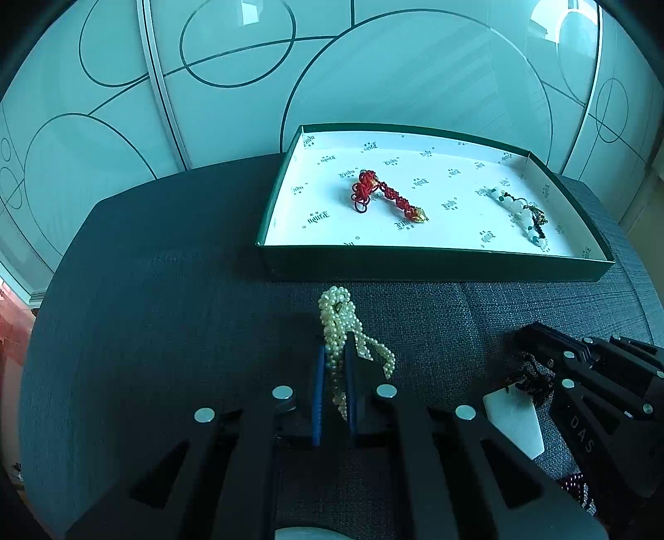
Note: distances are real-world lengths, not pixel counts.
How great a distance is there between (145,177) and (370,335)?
43.1 cm

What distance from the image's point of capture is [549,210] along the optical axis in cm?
22.2

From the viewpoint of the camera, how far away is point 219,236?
0.201m

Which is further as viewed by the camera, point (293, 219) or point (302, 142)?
point (302, 142)

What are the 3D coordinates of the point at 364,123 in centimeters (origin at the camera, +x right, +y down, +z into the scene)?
(3.4, -18.5, 26.2)

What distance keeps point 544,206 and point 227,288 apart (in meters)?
0.354

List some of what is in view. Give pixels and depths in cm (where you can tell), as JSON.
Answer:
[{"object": "red knotted bracelet", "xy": [402, 203]}, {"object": "white pearl necklace", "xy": [338, 316]}, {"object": "white tag", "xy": [515, 416], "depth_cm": 10.5}, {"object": "white-and-green bead bracelet", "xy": [519, 212]}]

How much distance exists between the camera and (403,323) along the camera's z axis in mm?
150

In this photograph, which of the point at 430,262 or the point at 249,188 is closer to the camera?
the point at 430,262

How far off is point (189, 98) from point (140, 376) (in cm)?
33.3

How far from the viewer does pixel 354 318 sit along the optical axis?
0.125 meters

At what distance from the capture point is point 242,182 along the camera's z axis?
0.252 metres

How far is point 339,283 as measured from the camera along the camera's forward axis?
0.169 m

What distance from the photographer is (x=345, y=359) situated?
9.6 cm

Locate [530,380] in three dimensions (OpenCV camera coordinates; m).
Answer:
(0.120, 0.062, 0.113)

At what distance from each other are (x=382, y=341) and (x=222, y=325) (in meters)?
0.101

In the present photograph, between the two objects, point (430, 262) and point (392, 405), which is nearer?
point (392, 405)

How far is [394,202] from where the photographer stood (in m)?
0.218
